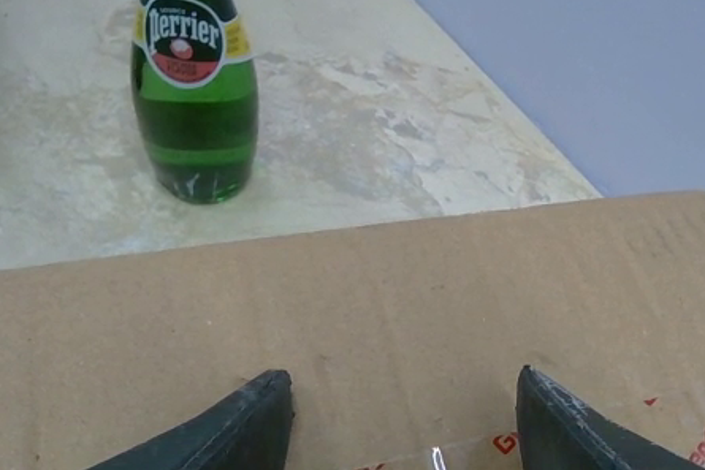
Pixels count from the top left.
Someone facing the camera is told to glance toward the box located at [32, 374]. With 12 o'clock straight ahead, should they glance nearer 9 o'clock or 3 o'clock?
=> 3 o'clock
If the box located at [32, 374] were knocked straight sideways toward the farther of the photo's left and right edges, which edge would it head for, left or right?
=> right
